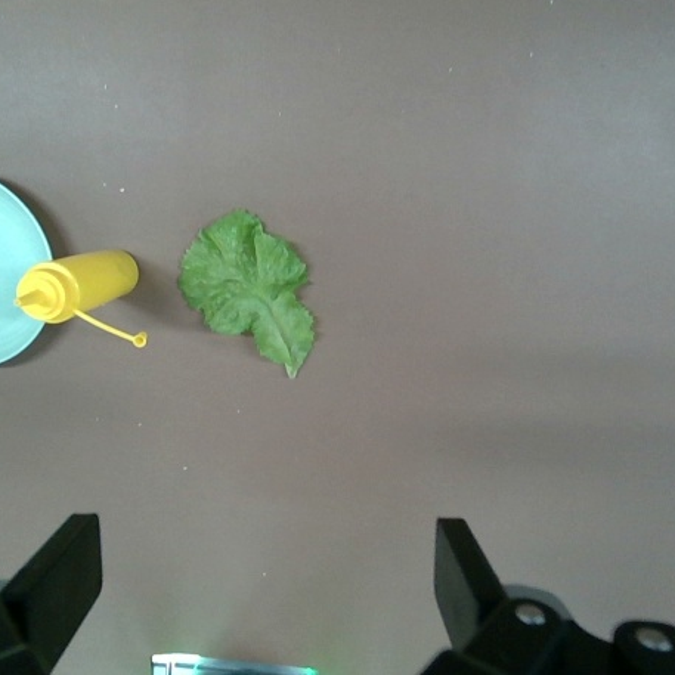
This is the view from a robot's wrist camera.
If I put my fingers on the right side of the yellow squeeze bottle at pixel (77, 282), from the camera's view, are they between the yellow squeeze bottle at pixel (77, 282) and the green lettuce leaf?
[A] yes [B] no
A
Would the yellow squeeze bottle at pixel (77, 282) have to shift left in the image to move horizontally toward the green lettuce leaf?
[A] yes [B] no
B
